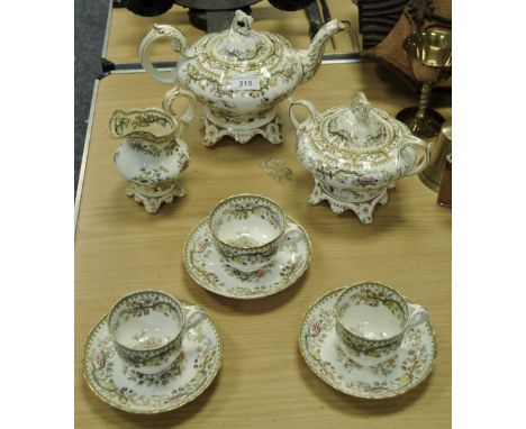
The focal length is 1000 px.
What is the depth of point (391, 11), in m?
1.391
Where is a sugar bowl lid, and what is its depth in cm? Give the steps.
Position in the image: (357, 130)
Edges: (314, 127), (406, 134)
Size in pixels = √((406 - 314)² + (134 - 127)²) = 92 px
Real size ≈ 10.7 cm
Distance from the camera = focal length × real size / size in pixels = 1000 × 10.7 / 92 = 116.3 cm
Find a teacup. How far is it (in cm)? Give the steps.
Position in the image: (151, 329)
Edges: (114, 344), (199, 309)
Size in pixels = √((199 - 114)² + (344 - 309)²) = 92 px
Real size ≈ 9.5 cm
Distance from the camera = focal length × real size / size in pixels = 1000 × 9.5 / 92 = 103.3 cm
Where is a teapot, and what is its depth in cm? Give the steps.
Position in the image: (238, 75)
Edges: (146, 71), (313, 73)
Size in pixels = √((313 - 146)² + (73 - 71)²) = 167 px
Real size ≈ 20.7 cm
Distance from the camera = focal length × real size / size in pixels = 1000 × 20.7 / 167 = 124.0 cm
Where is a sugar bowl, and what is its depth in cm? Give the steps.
Position in the image: (355, 154)
Edges: (290, 118), (416, 173)
Size in pixels = √((416 - 290)² + (173 - 118)²) = 137 px
Real size ≈ 16.0 cm
Distance from the camera = focal length × real size / size in pixels = 1000 × 16.0 / 137 = 116.8 cm
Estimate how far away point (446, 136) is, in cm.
122.8
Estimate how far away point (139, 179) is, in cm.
117.4
